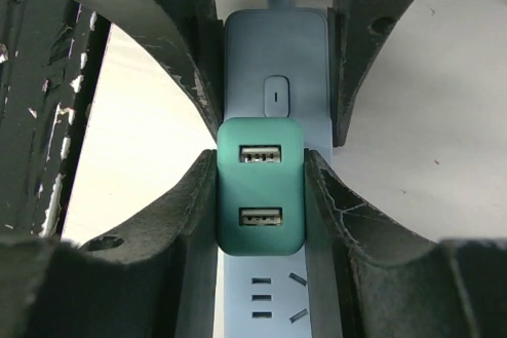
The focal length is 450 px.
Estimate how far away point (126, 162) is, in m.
0.226
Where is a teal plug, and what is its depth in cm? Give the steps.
Position in the image: (261, 241)
Edge pixels: (260, 117), (260, 255)
Size in pixels = 255 - 117 = 138 px
True size ≈ 3.9 cm
Depth = focal length · true size / size in pixels = 450 · 3.9 / 138 = 12.7 cm
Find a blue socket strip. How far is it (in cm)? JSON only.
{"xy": [273, 54], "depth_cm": 18.4}
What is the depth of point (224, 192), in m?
0.126
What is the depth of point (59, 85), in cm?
22.8
